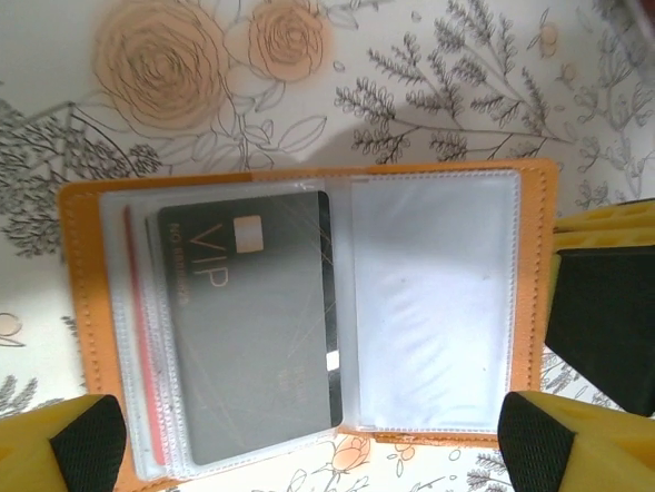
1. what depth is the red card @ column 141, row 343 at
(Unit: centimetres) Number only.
13.3
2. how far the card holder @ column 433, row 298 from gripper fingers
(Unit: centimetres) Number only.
7.2
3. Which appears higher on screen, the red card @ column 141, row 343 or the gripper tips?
the red card @ column 141, row 343
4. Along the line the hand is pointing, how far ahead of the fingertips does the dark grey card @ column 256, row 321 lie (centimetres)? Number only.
4.9
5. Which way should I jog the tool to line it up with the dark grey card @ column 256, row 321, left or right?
left
